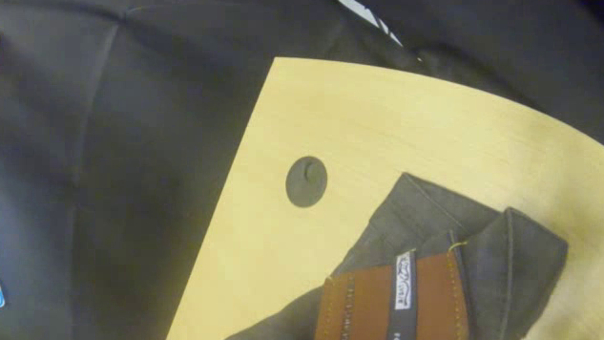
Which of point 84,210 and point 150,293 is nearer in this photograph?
point 84,210

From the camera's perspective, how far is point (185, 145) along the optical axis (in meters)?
0.64

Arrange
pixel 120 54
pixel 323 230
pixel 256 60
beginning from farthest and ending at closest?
1. pixel 256 60
2. pixel 120 54
3. pixel 323 230

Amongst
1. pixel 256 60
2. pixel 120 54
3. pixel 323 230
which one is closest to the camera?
pixel 323 230

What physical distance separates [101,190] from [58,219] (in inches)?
4.56

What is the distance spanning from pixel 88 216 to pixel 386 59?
0.80 m

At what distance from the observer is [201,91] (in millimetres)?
620

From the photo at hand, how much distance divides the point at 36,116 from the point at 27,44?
6.80 inches

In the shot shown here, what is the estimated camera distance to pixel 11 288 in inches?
17.06

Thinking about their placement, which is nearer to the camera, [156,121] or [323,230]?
[323,230]

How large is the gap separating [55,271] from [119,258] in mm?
161

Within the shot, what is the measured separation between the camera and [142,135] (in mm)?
574

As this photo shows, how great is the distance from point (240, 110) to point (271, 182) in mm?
317

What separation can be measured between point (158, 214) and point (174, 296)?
0.29 m

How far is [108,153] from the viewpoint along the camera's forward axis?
53.9cm

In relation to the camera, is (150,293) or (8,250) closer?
(8,250)

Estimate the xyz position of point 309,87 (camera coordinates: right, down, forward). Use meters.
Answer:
(0.016, -0.129, 0.425)

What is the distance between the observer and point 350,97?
362 mm

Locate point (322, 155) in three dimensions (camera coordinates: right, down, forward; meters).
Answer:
(0.024, -0.021, 0.375)

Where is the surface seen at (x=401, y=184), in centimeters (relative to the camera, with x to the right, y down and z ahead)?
(9.1, 1.0, 28.0)

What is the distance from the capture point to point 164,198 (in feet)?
2.10

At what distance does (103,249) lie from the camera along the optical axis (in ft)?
1.88

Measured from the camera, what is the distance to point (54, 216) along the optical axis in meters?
0.48
